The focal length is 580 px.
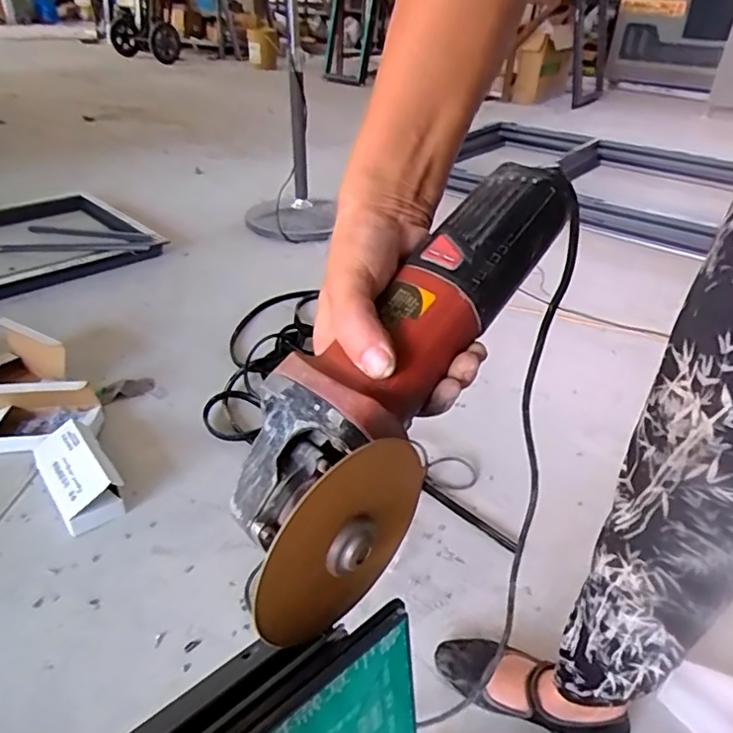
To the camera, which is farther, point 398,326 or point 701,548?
point 701,548

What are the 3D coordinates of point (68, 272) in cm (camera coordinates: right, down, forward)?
(-94.5, -29.9, 183.3)

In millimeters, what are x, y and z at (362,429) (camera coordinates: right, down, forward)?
(-2, 29, 264)

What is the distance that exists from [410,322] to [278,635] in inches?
6.19

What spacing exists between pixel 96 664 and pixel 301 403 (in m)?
0.79

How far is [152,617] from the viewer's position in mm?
899

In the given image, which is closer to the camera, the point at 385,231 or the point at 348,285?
the point at 348,285

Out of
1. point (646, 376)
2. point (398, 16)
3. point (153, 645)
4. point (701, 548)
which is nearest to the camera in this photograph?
point (398, 16)

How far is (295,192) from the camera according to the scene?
2.30 metres

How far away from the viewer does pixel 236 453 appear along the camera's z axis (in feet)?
3.97

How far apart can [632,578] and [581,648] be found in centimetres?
16.8

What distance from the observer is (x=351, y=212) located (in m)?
0.33

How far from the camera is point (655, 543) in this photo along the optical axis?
21.59 inches

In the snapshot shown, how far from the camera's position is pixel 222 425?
128.2 cm

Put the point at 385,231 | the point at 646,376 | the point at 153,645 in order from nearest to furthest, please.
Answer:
the point at 385,231, the point at 153,645, the point at 646,376

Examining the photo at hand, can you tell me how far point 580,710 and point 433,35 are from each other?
0.76 meters

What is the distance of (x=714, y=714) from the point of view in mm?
793

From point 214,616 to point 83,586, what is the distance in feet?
0.75

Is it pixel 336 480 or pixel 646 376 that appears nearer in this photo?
pixel 336 480

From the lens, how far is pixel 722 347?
17.72 inches

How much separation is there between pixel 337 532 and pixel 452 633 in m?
0.74

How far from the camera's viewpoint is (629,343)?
1621 millimetres

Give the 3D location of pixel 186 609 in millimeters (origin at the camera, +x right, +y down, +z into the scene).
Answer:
(-284, 383, 911)
